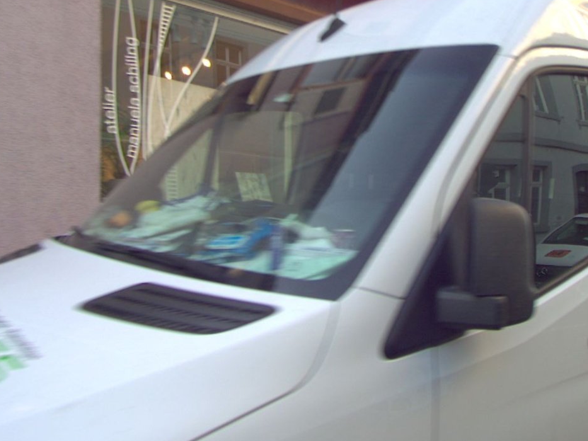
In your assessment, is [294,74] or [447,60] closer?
[447,60]

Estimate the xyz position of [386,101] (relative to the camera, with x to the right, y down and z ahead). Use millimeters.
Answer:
(268, -332, 1811)

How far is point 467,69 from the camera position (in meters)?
1.76

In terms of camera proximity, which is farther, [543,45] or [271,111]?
[271,111]

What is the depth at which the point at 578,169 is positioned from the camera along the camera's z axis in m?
2.28

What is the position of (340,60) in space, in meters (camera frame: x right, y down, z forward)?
(0.16, -0.54, 2.18)

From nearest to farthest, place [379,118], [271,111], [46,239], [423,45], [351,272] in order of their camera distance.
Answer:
[379,118] → [423,45] → [271,111] → [46,239] → [351,272]

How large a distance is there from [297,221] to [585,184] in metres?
1.08

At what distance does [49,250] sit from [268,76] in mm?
1042

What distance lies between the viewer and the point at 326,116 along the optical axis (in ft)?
6.27

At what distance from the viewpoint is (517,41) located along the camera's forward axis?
1732 mm

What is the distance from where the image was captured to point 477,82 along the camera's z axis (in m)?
1.73

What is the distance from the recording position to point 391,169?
1652 mm

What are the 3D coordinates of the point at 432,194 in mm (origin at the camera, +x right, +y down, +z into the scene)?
(350, -63, 1570)

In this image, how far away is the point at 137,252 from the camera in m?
1.92

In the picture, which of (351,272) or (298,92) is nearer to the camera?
(298,92)

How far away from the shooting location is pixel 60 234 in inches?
97.7

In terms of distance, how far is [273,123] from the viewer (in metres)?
2.07

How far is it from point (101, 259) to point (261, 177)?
0.53m

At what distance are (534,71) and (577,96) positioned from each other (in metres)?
0.54

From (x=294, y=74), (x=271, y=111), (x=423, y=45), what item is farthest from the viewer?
(x=294, y=74)

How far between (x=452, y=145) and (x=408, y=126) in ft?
0.45

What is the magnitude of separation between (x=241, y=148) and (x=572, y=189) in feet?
3.78
